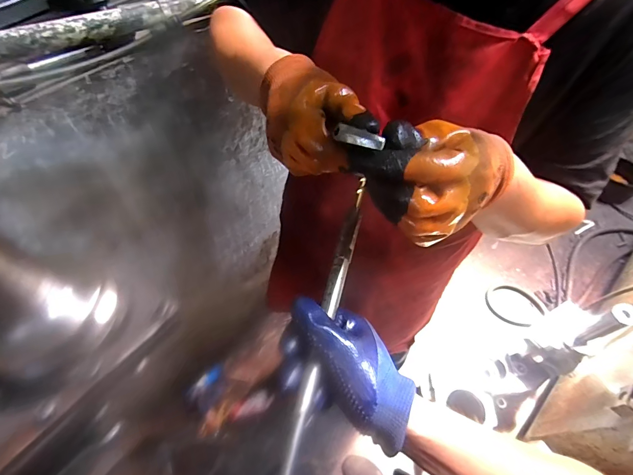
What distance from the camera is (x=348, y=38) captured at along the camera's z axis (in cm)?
40.6

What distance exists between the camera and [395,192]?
0.27 metres

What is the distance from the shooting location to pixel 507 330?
133.7 cm

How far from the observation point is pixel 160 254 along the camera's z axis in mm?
800

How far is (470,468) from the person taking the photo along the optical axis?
28.6 cm

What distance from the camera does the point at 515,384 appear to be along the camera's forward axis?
1.05 m

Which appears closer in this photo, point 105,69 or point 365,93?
point 365,93

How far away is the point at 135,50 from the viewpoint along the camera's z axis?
519 mm

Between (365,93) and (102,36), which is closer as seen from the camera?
(365,93)

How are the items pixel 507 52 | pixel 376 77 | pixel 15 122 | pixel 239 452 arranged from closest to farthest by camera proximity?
pixel 507 52 → pixel 376 77 → pixel 15 122 → pixel 239 452

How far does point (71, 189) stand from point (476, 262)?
4.825 feet

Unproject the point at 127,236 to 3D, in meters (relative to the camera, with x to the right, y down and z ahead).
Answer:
(-0.393, -0.003, 0.708)

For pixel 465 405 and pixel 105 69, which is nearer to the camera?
pixel 105 69

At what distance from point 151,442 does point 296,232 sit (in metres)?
0.92

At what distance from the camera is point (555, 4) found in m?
0.33

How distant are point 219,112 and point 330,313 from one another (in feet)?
1.78

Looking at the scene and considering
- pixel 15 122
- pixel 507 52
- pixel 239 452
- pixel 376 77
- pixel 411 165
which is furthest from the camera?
pixel 239 452

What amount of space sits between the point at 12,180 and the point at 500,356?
4.367 feet

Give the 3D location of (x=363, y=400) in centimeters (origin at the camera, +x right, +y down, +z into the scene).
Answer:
(3.8, 13.2, 27.5)

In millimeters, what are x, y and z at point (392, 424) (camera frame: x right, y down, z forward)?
(60, 149, 272)

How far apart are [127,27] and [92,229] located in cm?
35.3

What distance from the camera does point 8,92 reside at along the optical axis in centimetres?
44.2

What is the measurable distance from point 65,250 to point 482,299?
1438 millimetres
